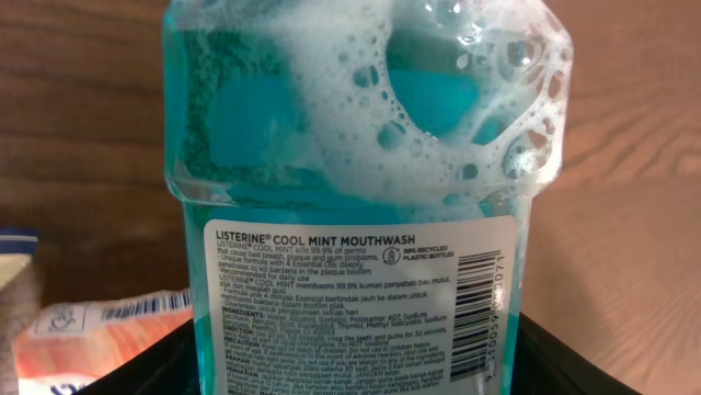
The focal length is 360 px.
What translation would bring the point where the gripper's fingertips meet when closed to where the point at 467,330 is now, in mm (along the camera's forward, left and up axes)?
(-30, -22, 9)

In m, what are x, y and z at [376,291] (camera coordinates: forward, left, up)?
(0.060, -0.004, -0.016)

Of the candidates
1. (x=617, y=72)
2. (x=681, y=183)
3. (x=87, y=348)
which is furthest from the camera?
(x=681, y=183)

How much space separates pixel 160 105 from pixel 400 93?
0.106 m

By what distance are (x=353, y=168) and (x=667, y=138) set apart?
0.425 m

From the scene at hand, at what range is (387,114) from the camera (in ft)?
0.199

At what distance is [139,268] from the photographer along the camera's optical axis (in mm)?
127

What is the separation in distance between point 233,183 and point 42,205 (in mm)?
96

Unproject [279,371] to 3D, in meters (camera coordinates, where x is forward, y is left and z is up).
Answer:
(0.062, 0.013, -0.030)

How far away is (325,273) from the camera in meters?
0.059

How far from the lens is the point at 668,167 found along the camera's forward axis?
348mm

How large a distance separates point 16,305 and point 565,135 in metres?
0.311

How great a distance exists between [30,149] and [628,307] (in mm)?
413

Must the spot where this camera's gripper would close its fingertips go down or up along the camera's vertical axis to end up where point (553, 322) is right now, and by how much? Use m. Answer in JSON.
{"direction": "down", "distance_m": 0.056}

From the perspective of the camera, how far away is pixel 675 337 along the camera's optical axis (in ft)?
1.172

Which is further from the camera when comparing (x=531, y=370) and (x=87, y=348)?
(x=87, y=348)

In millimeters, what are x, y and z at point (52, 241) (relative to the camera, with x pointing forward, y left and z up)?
(115, 99, -14)

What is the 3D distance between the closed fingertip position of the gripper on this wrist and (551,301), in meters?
0.217

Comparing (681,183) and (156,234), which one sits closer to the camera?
(156,234)

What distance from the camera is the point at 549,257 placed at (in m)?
0.251

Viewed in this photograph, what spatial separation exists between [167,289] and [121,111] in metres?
0.066

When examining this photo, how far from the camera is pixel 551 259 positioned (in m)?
0.252

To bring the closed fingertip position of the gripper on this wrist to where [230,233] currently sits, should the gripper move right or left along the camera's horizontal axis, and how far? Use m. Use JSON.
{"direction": "left", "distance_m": 0.020}

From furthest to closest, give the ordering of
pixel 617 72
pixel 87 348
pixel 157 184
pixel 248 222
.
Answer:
pixel 617 72, pixel 157 184, pixel 87 348, pixel 248 222

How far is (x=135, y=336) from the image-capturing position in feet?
0.340

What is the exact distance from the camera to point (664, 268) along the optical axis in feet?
1.133

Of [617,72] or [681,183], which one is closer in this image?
[617,72]
